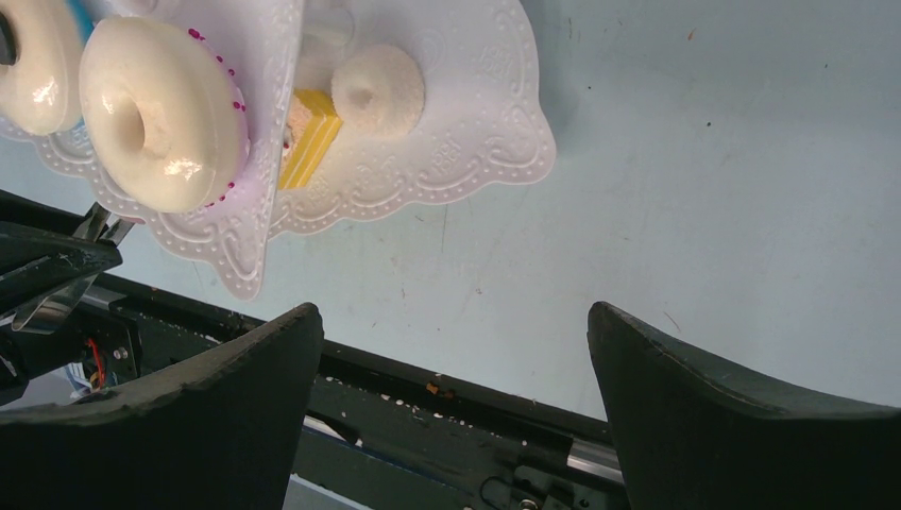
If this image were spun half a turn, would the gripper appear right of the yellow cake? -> no
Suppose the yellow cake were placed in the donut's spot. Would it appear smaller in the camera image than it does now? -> no
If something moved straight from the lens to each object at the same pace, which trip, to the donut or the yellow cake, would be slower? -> the yellow cake
